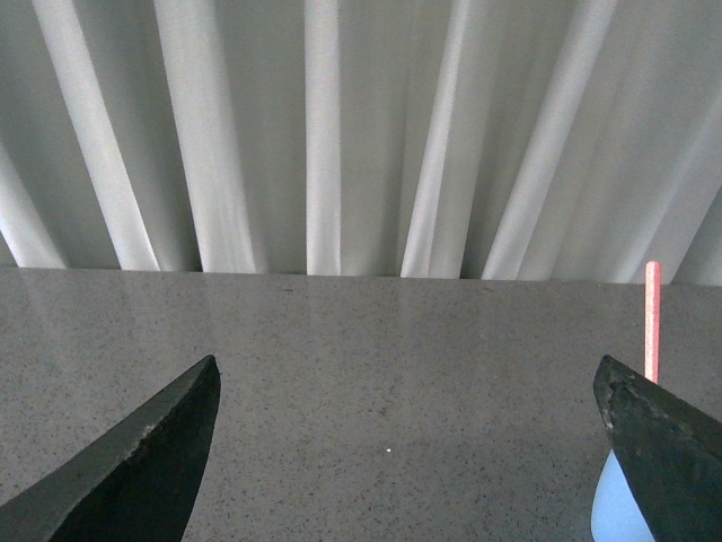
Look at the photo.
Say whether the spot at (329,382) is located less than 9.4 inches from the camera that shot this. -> no
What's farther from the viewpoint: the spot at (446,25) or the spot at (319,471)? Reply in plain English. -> That's the spot at (446,25).
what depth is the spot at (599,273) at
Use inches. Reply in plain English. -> Its depth is about 26.7 inches.
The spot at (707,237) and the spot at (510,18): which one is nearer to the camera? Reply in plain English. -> That's the spot at (510,18).
